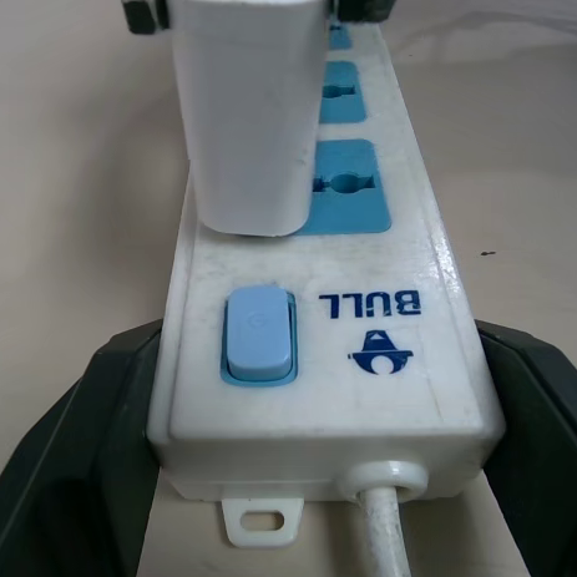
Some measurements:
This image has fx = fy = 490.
How wide must the gripper open to fit around the blue switch seen at (257, 314)? Answer in a sentence.
My estimate is 0.4 inches.
In the actual world, the power strip seen at (386, 404) is how far from the blue switch seen at (257, 314)? Tell me briefly.
Around 1.0 inches, point to point.
